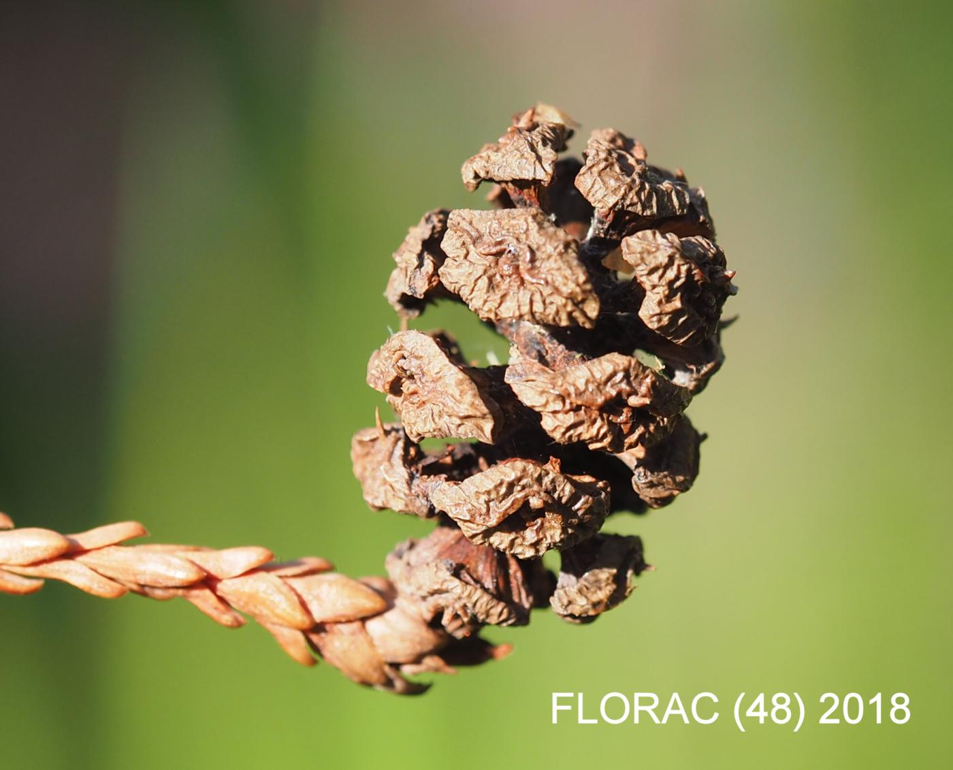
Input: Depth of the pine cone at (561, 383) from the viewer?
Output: approx. 1.8 inches
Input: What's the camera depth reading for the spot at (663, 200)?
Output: approx. 1.9 inches
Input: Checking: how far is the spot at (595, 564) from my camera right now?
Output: approx. 2.0 inches
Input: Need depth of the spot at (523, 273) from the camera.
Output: approx. 1.8 inches
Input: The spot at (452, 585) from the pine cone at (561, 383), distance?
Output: approx. 0.5 inches
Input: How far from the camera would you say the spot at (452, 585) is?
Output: approx. 2.0 inches
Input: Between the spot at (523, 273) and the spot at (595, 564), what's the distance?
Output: approx. 0.6 inches
